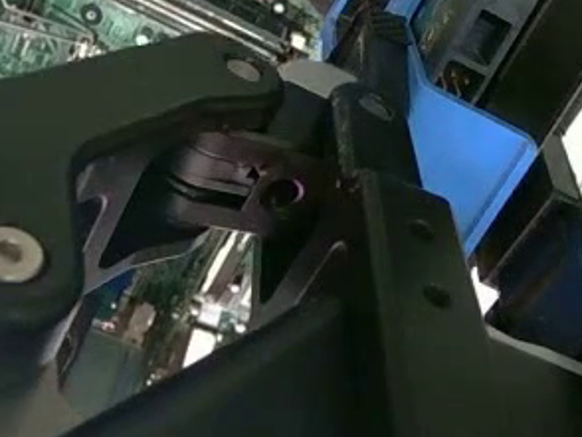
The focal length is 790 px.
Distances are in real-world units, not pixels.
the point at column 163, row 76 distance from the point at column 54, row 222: 31 mm
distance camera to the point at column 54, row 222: 75 mm
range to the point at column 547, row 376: 86 mm
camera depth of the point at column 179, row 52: 106 mm
